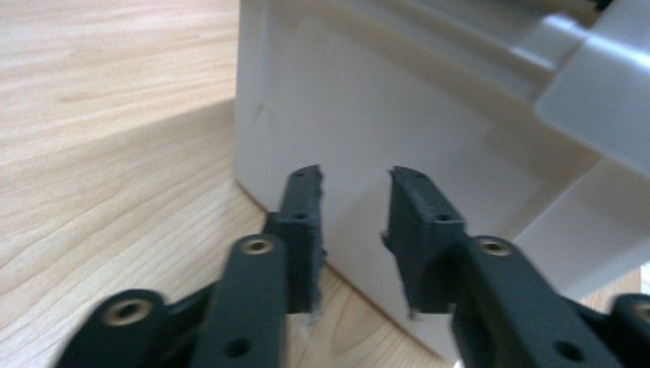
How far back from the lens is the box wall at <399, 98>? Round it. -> roughly 10 cm
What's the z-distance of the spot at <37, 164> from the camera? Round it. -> roughly 17 cm
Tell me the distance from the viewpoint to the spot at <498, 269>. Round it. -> roughly 6 cm
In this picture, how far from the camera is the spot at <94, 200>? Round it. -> roughly 17 cm
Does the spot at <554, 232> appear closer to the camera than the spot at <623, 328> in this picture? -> nope
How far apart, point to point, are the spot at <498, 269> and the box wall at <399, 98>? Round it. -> roughly 6 cm
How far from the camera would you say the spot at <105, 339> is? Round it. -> roughly 5 cm
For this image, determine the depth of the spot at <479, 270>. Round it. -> roughly 6 cm
